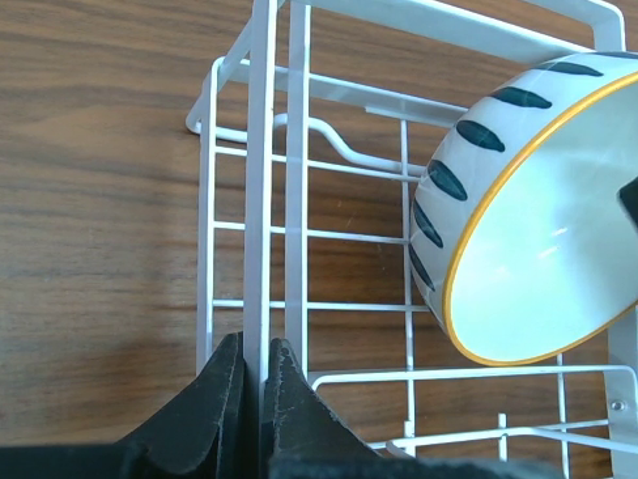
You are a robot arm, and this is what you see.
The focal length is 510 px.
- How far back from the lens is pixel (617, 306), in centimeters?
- 20.4 cm.
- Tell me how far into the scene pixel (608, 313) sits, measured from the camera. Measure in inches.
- 8.0 in.
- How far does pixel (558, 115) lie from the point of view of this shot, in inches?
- 5.3 in.
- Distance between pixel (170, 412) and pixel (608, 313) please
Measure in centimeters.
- 18.2 cm.
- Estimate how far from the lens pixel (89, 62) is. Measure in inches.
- 8.1 in.
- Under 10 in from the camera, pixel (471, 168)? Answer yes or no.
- Yes.
